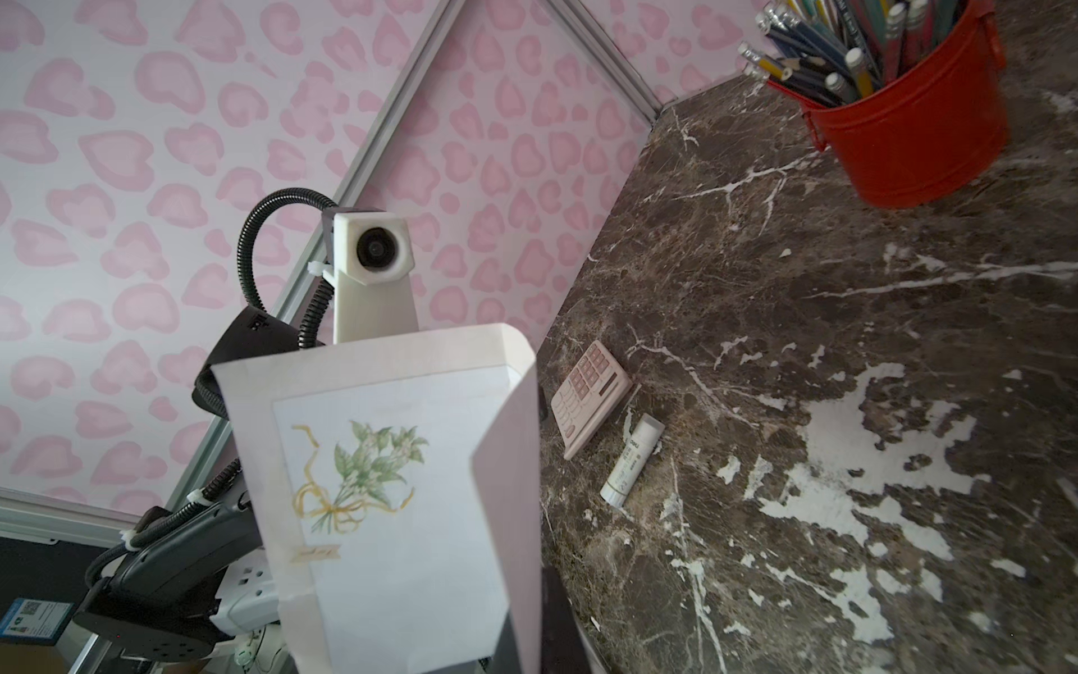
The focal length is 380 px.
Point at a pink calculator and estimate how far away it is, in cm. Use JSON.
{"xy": [588, 396], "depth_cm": 49.5}
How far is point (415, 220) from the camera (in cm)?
66.0
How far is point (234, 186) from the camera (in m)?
0.55
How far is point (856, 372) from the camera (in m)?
0.29
